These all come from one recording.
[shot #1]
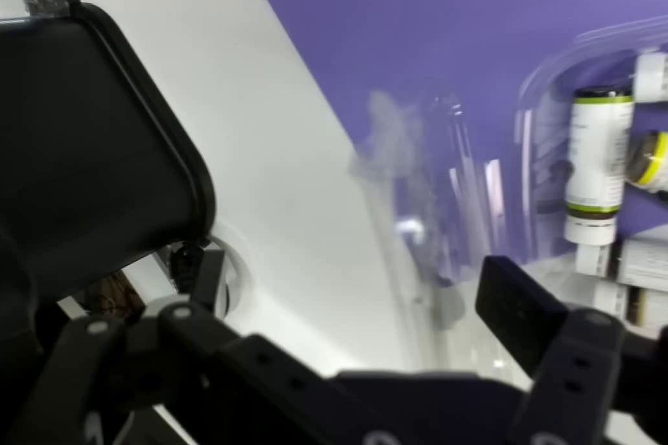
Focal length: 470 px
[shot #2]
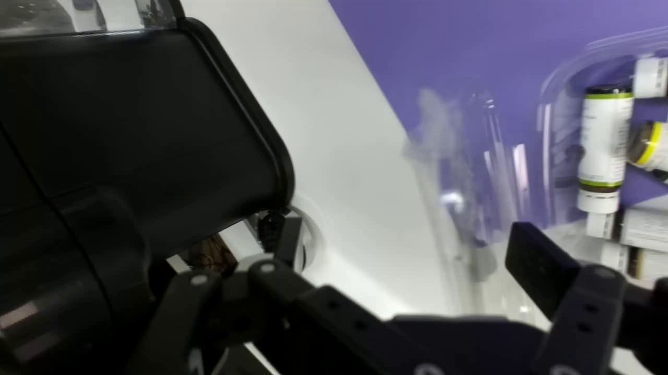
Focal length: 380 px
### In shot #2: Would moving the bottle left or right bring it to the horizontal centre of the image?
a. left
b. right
a. left

